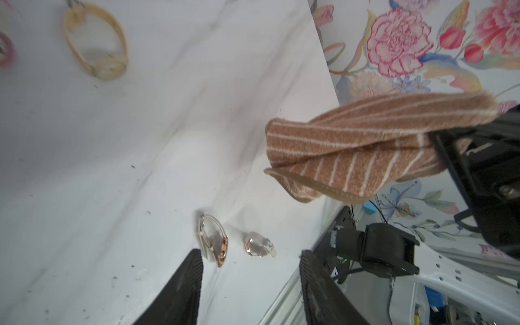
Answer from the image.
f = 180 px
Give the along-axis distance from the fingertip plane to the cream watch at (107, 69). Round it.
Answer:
~16 centimeters
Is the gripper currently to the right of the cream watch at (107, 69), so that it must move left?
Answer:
yes
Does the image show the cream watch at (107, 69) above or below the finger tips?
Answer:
above
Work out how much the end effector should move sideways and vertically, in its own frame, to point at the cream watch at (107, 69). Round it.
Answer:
17 centimeters to the left, 8 centimeters up
